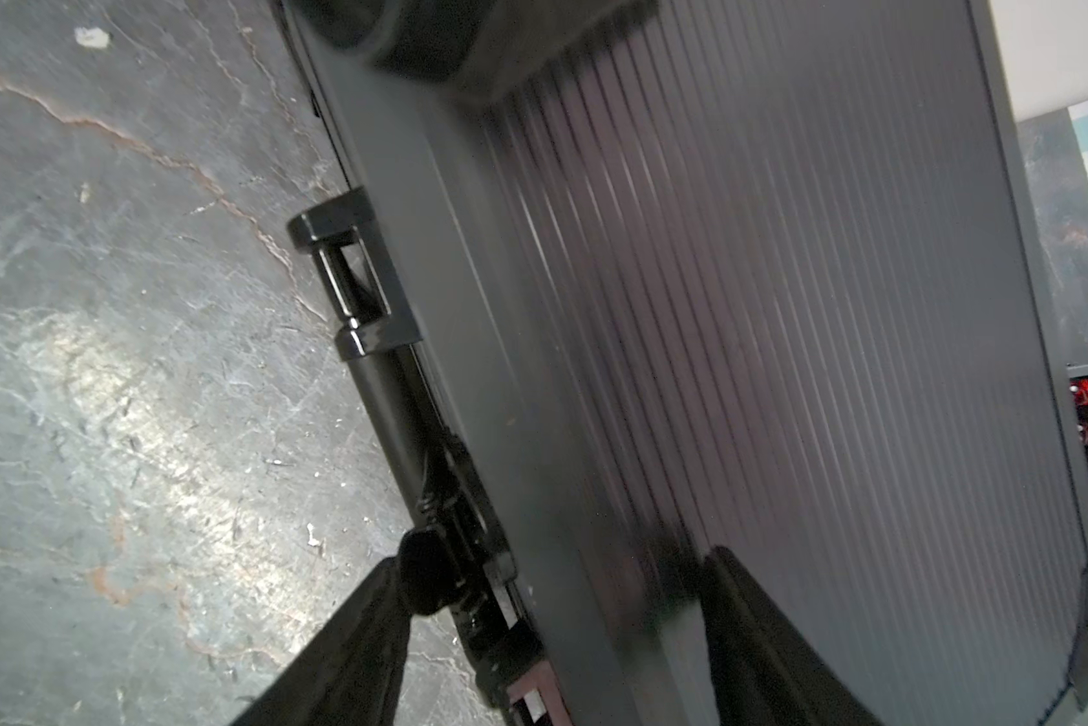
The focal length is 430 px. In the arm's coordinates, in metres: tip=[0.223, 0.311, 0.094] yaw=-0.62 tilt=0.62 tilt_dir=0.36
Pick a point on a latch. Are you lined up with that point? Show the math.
Latch: pixel (463, 551)
Where the gripper would land if lowered vertically: (553, 592)
Offset right in the picture ≈ -0.018 m
Offset up in the picture ≈ 0.008 m
Picture right, in the arm's axes = (cos(yaw), sin(yaw)) = (cos(-0.62), sin(-0.62)) = (0.814, -0.581)
Picture up, in the arm's axes = (-sin(yaw), cos(yaw)) = (0.581, 0.814)
Move = offset right * picture right + offset up * picture up = -0.018 * (0.814, -0.581) + 0.008 * (0.581, 0.814) = (-0.010, 0.017) m
New position = tip + move = (0.223, 0.311) + (-0.010, 0.017) = (0.213, 0.328) m
Length of the move = sqrt((-0.010)^2 + 0.017^2) = 0.01972 m
Lined up (within 0.02 m)? 0.01972 < 0.02, so yes
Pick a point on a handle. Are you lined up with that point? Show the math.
Handle: pixel (369, 345)
Where the gripper would land if lowered vertically: (553, 592)
Offset right in the picture ≈ -0.038 m
Offset up in the picture ≈ 0.050 m
Picture right, in the arm's axes = (cos(yaw), sin(yaw)) = (cos(-0.62), sin(-0.62)) = (0.814, -0.581)
Picture up, in the arm's axes = (-sin(yaw), cos(yaw)) = (0.581, 0.814)
Move = offset right * picture right + offset up * picture up = -0.038 * (0.814, -0.581) + 0.050 * (0.581, 0.814) = (-0.002, 0.063) m
New position = tip + move = (0.223, 0.311) + (-0.002, 0.063) = (0.221, 0.374) m
Length of the move = sqrt((-0.002)^2 + 0.063^2) = 0.063 m
Lined up (within 0.02 m)? 0.063 >= 0.02, so no
